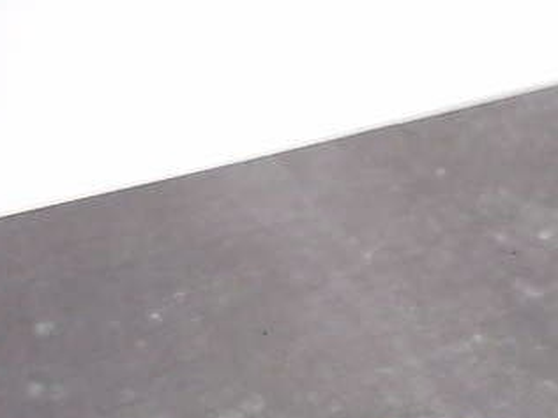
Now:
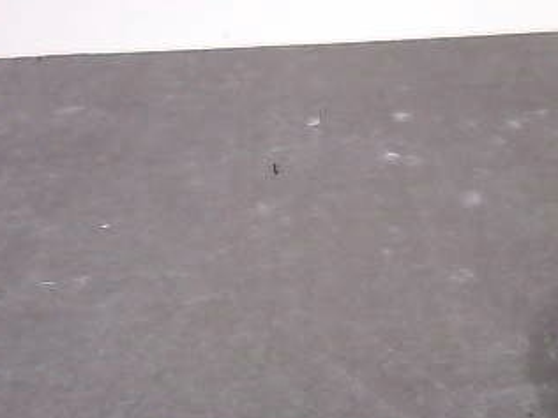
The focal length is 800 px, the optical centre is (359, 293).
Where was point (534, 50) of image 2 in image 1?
[170, 205]
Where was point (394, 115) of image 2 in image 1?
[37, 328]
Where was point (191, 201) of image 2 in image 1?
out of view
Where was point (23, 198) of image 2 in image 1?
out of view
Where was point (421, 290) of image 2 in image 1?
out of view
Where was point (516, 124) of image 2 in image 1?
[157, 316]
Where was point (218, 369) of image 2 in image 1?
out of view
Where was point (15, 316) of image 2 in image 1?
out of view
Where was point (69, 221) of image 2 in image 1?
out of view
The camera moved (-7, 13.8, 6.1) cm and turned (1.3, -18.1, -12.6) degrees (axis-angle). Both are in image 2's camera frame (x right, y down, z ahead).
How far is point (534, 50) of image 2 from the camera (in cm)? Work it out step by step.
Same point in image 1: (170, 205)
Lens distortion: small
Without the rotation = (170, 205) rotated by (-1.3, 18.1, 12.6) degrees = (446, 214)
Disparity in y = 214 - 50 = 164 px
Pixels from centre = 214 - 293 = -79 px
Depth = (focal length × move down - pixels from centre × move ahead) / disparity = (800 × 13.8 - (-79) × 6.1) / 164 = (11040 - (-481.9)) / 164 = 11521.9 / 164 = 70.3 cm
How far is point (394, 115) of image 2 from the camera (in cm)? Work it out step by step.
Same point in image 1: (37, 328)
Lens distortion: small
Without the rotation = (37, 328) rotated by (-1.3, 18.1, 12.6) degrees = (302, 304)
Disparity in y = 304 - 115 = 189 px
Pixels from centre = 304 - 293 = 11 px
Depth = (focal length × move down - pixels from centre × move ahead) / disparity = (800 × 13.8 - 11 × 6.1) / 189 = (11040 - 67.1) / 189 = 10972.9 / 189 = 58.1 cm
